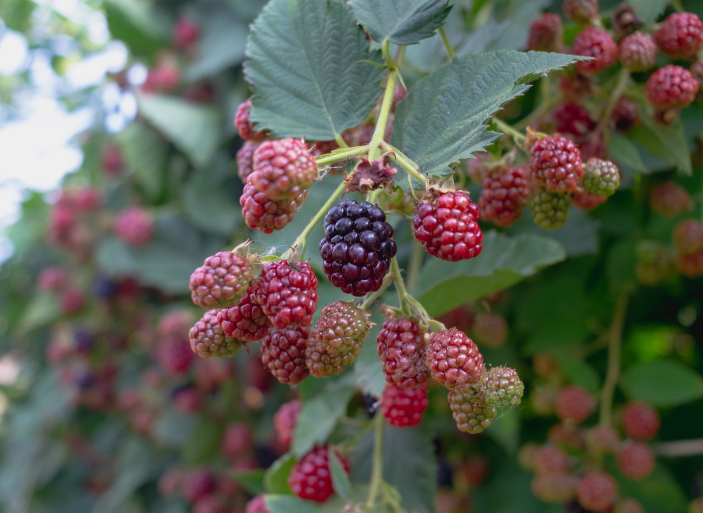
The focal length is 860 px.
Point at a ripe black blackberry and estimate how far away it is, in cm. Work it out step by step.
Location: (356, 246)
Edge pixels: (353, 199), (358, 295)
Size in pixels = sqrt((358 - 353)^2 + (295 - 199)^2) = 96 px
Physical size: about 2.4 cm
Distance from the camera = focal length * physical size / size in pixels = 860 * 2.4 / 96 = 21.5 cm
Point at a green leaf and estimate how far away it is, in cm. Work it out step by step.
Location: (464, 104)
Edge pixels: (399, 149), (569, 55)
Size in pixels = sqrt((569 - 399)^2 + (149 - 55)^2) = 194 px
Physical size: about 5.1 cm
Distance from the camera = focal length * physical size / size in pixels = 860 * 5.1 / 194 = 22.6 cm
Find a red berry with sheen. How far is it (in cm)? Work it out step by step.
Location: (449, 226)
Edge pixels: (429, 198), (471, 258)
Size in pixels = sqrt((471 - 429)^2 + (258 - 198)^2) = 73 px
Physical size: about 1.8 cm
Distance from the camera = focal length * physical size / size in pixels = 860 * 1.8 / 73 = 21.2 cm
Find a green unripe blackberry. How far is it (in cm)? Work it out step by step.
Location: (336, 339)
Edge pixels: (314, 376), (355, 306)
Size in pixels = sqrt((355 - 314)^2 + (376 - 306)^2) = 81 px
Physical size: about 2.0 cm
Distance from the camera = focal length * physical size / size in pixels = 860 * 2.0 / 81 = 21.2 cm
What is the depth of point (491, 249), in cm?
29.7
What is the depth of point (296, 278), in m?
0.211
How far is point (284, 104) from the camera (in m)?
0.257
